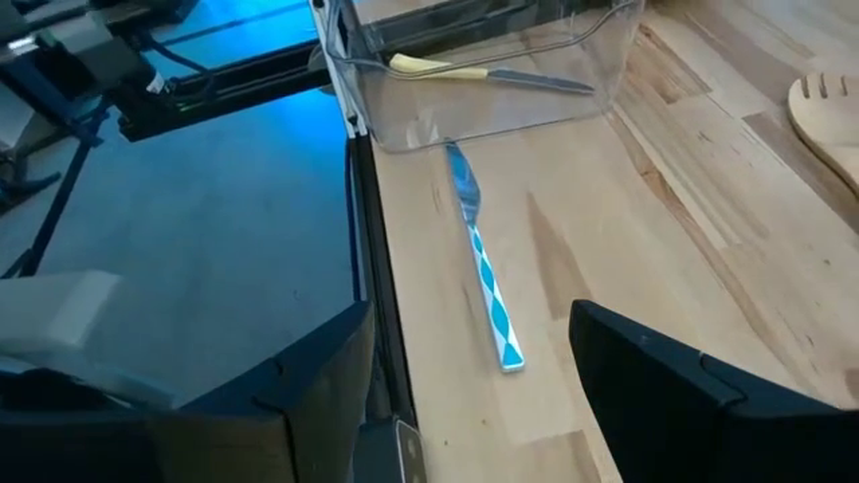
How far past the fingertips, in the pointing direction, is the blue patterned handle at column 489, row 287?
a. 18 centimeters
b. 38 centimeters
c. 9 centimeters
d. 4 centimeters
a
In the direction the gripper is pointing, how far off is the yellowish handle at column 477, row 73?
a. 22 centimeters
b. 13 centimeters
c. 39 centimeters
d. 7 centimeters
c
Say whether the arm needs to shift left or right to align with the blue patterned handle at column 489, row 287.
a. left
b. right
b
